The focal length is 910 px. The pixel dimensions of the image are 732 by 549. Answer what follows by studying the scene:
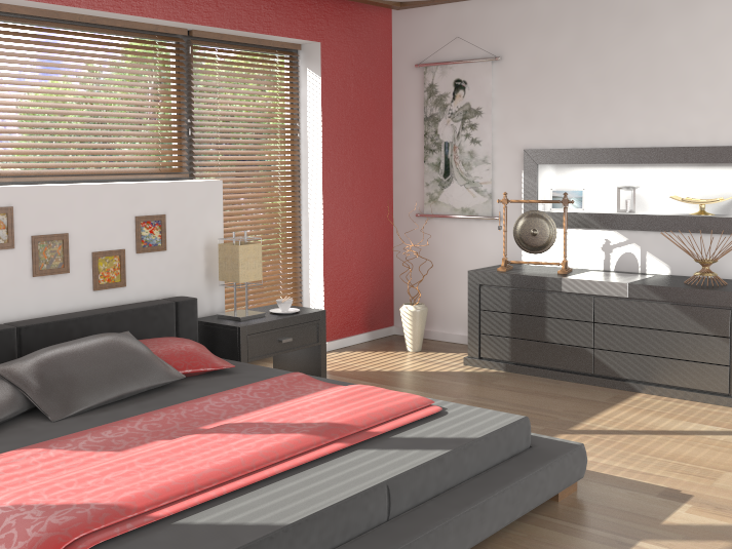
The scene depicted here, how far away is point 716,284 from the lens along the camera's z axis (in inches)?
199

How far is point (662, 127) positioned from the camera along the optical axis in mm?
5468

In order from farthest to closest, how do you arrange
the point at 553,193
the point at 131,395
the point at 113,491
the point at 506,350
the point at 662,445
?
the point at 553,193
the point at 506,350
the point at 662,445
the point at 131,395
the point at 113,491

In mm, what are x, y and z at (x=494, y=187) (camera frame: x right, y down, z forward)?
(880, -599, 6234)

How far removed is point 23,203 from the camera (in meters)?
4.32

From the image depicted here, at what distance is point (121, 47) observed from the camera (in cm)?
508

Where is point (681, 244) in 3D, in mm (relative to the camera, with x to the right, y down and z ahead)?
(1888, -180, 5482)

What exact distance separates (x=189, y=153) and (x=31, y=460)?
2.83 m

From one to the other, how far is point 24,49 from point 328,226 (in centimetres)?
238

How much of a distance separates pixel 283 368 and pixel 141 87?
1891mm

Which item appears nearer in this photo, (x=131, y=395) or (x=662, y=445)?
(x=131, y=395)

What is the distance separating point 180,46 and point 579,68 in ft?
8.20

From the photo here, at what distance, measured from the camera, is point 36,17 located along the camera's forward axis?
15.2 feet

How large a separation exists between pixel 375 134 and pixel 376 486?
13.4ft

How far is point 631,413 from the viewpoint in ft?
15.5

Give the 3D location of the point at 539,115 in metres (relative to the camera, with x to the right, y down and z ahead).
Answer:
(1.14, -1.05, 5.96)

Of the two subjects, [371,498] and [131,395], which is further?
[131,395]

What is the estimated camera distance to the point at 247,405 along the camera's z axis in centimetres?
365

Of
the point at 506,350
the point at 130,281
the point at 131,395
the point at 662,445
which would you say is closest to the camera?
the point at 131,395

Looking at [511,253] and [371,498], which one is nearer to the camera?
[371,498]

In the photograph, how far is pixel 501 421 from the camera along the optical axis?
3513 mm

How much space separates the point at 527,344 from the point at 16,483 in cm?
345

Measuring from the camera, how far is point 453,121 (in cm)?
636
